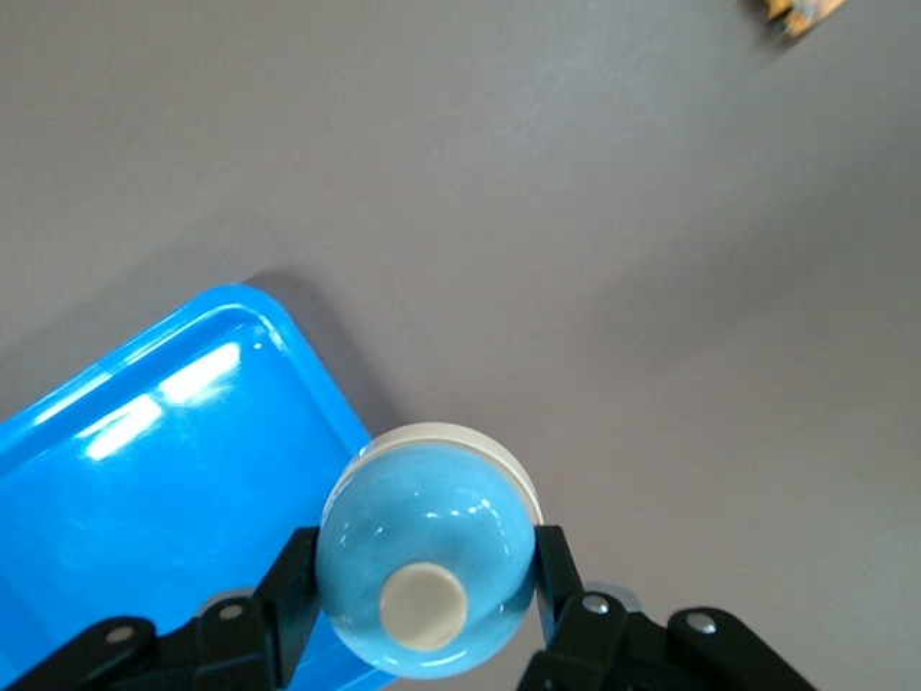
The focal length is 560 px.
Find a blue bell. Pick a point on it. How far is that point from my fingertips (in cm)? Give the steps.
Where the fingertips would meet: at (426, 550), depth ≈ 16.4 cm
Blue bell: at (426, 560), depth ≈ 12.5 cm
Forward = object depth - fingertip depth = 12.5 - 16.4 = -3.9 cm
Right of the fingertips ≈ 0.3 cm
Down from the fingertips ≈ -1.2 cm
Straight-line distance = √(forward² + right² + down²) = √((-3.9)² + 0.3² + (-1.2)²) = 4.1 cm
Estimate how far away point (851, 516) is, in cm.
36.7
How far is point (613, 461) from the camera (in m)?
0.36
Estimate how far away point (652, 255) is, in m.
0.34
